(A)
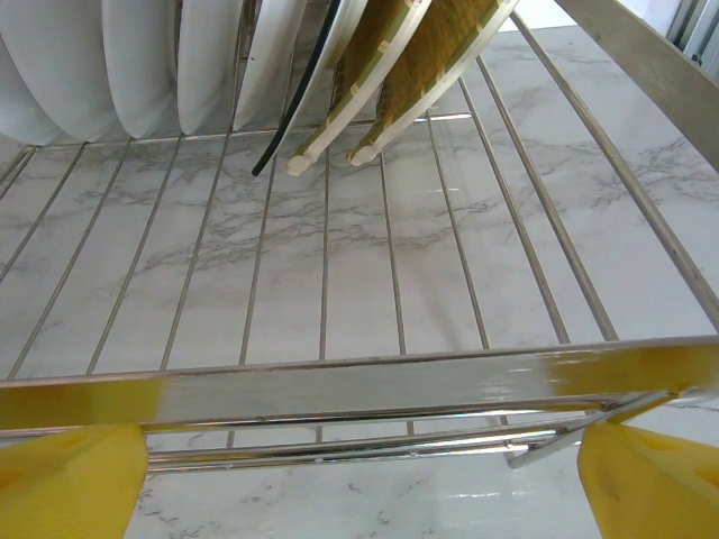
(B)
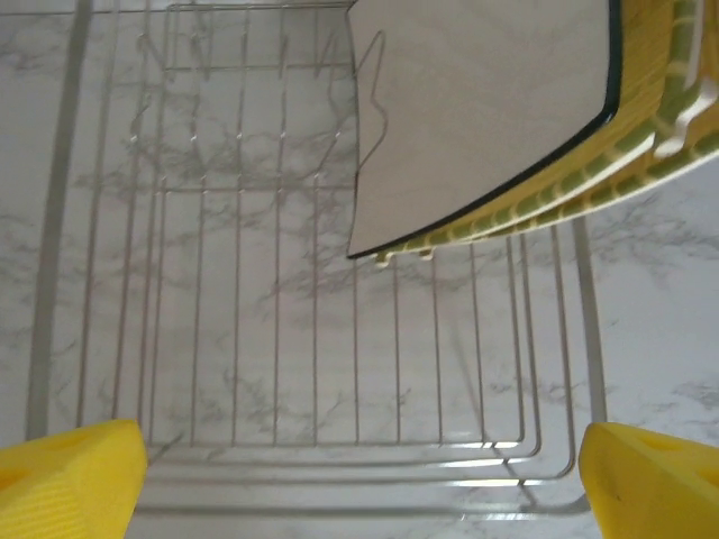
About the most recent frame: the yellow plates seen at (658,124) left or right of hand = Right.
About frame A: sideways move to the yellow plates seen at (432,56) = Right by 31 mm.
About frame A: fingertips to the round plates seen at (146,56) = Left by 108 mm, up by 79 mm and forward by 172 mm.
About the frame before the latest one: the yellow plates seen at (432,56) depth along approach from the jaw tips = 149 mm.
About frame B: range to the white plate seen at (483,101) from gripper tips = 179 mm.
